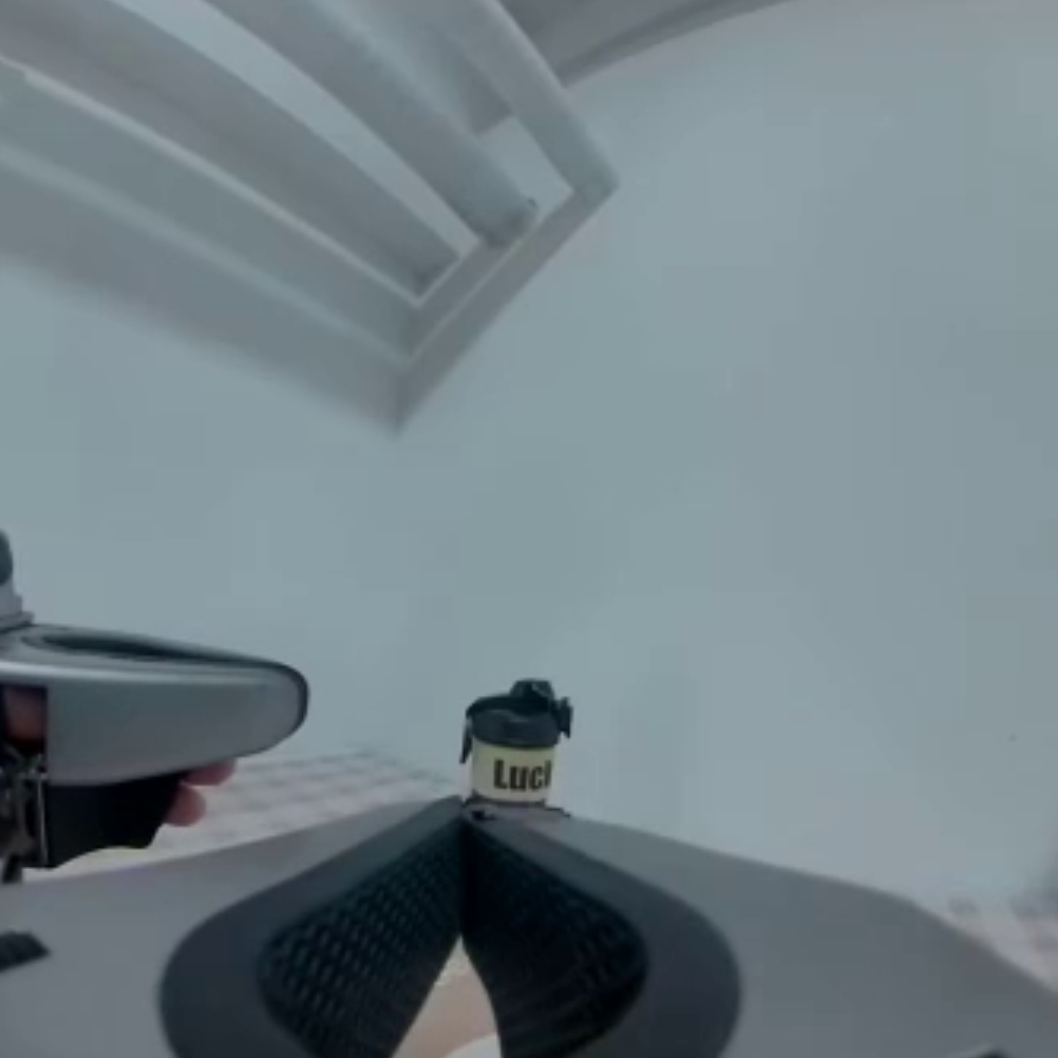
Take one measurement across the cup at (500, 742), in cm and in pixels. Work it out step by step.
Real span ≈ 9.0 cm
Edges: (464, 742), (559, 742)
Apparent span = 559 − 464 = 95 px
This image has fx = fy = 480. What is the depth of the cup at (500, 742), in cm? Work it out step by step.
Depth = focal length × real span ÷ apparent span = 480 × 9.0 ÷ 95 = 45.5 cm
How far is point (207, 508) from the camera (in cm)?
74.6
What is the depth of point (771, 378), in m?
0.559
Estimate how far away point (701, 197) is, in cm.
65.2
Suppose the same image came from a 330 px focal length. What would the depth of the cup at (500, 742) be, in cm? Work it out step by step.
Depth = focal length × real span ÷ apparent span = 330 × 9.0 ÷ 95 = 31.3 cm
